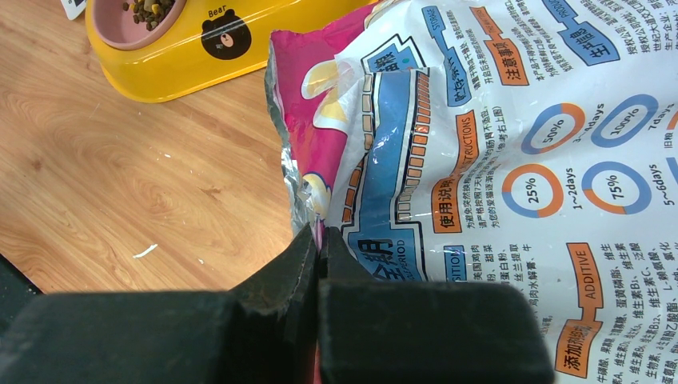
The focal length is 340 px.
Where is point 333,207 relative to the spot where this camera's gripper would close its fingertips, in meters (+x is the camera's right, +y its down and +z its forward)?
(0.005, -0.011, -0.006)

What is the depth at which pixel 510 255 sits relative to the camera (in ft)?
0.481

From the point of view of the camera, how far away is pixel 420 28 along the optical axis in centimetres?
17.2

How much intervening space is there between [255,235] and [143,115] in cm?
20.5

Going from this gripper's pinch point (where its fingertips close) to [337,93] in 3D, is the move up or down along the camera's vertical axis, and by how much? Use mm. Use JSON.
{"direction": "up", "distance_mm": 58}

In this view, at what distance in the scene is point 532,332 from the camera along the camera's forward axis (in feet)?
0.104

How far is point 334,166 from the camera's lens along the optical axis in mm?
129

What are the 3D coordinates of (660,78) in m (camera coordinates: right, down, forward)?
(0.126, -0.043, 0.132)

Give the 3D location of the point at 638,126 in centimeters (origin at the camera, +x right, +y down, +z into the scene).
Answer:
(12.6, -2.6, 14.2)

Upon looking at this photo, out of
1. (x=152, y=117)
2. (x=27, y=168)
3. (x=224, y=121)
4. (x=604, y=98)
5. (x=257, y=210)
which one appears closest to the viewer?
(x=604, y=98)

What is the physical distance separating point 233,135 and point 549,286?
0.309m

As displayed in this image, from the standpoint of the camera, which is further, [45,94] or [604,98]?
[45,94]

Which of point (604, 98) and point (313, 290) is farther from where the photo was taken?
point (604, 98)

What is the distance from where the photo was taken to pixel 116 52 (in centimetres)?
36.5

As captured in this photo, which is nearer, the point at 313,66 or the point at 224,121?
the point at 313,66

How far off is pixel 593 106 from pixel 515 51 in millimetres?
38

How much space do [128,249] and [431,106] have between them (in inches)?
14.46

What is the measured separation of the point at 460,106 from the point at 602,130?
0.060 meters

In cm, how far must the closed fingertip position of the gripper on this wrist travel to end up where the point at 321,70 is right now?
9.4

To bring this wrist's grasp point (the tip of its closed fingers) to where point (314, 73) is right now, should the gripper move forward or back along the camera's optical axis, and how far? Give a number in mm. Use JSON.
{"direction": "forward", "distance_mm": 39}

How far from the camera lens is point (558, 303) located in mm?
141

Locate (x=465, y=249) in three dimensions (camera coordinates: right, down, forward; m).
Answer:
(0.057, 0.026, 0.150)

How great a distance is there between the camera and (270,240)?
1.086 feet

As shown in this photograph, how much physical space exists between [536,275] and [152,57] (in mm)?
388

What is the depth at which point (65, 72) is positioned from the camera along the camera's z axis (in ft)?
1.455

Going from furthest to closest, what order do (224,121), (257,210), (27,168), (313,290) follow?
(27,168), (224,121), (257,210), (313,290)

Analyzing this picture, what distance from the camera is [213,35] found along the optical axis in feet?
1.104
